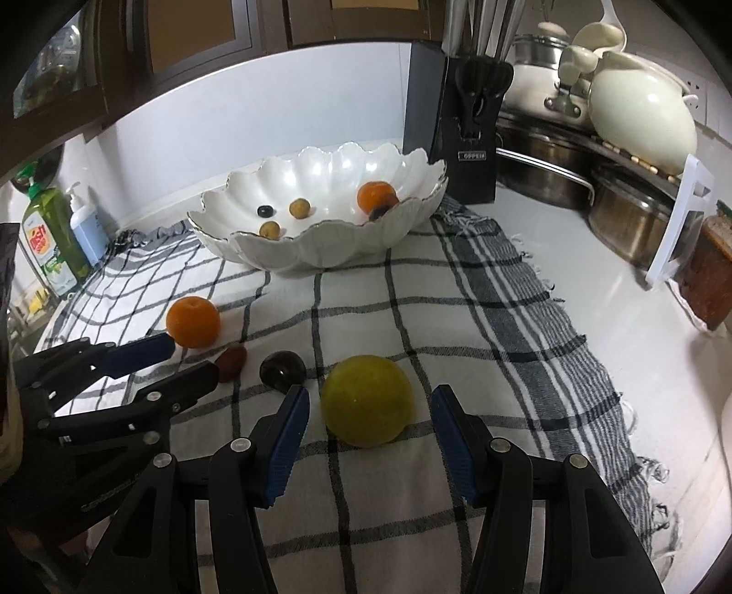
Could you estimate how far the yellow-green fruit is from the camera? ~124 millimeters
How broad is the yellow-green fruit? ~46 millimeters
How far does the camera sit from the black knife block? ~280 millimeters
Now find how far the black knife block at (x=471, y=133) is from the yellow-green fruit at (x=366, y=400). ~332 millimeters
